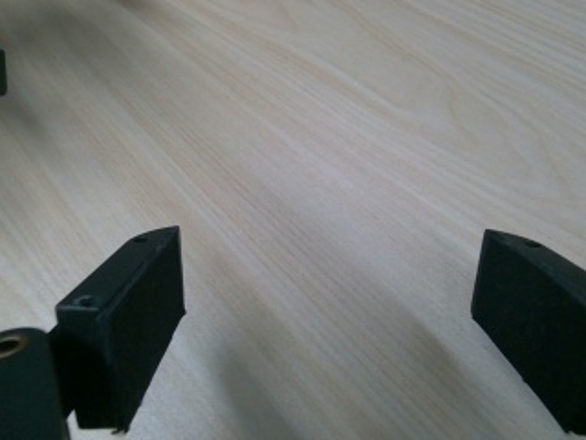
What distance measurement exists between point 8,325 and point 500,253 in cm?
14.1

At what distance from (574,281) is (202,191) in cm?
11.4

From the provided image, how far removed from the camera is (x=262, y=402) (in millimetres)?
108

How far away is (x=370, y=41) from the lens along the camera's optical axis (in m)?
0.186

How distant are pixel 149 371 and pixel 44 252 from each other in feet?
0.285

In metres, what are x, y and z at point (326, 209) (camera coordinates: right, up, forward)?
(0.012, 0.004, 0.139)

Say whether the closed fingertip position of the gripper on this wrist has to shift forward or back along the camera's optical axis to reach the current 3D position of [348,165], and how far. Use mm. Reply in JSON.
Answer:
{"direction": "forward", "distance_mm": 36}

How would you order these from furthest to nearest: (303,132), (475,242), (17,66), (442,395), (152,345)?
(17,66)
(303,132)
(475,242)
(442,395)
(152,345)

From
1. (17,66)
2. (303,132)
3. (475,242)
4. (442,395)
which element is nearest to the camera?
(442,395)

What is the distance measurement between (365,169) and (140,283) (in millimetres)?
98

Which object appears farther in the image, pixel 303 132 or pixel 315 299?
pixel 303 132

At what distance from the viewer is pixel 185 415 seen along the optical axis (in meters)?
0.107

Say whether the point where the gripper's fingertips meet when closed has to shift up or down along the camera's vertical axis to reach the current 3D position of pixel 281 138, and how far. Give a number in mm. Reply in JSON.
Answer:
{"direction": "up", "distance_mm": 39}

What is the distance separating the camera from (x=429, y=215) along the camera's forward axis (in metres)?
0.136

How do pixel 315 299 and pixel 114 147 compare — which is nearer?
pixel 315 299

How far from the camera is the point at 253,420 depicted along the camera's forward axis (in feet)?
0.346

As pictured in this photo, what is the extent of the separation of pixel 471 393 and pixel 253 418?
59 millimetres

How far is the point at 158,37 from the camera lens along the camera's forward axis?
0.197 meters

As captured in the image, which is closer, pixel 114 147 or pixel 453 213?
pixel 453 213

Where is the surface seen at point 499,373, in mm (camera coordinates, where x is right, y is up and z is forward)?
(56, -42, 108)

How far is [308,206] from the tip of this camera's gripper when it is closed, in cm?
3.0

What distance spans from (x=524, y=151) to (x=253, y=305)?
11.4 cm

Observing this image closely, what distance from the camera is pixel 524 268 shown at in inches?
3.07

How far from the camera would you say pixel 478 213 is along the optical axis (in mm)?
135

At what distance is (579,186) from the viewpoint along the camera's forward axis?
0.139 m

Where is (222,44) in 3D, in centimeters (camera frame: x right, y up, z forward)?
(-3.4, 8.4, 19.0)

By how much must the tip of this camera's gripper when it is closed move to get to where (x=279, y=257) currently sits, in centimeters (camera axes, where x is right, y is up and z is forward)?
(-1.2, -0.6, 1.7)
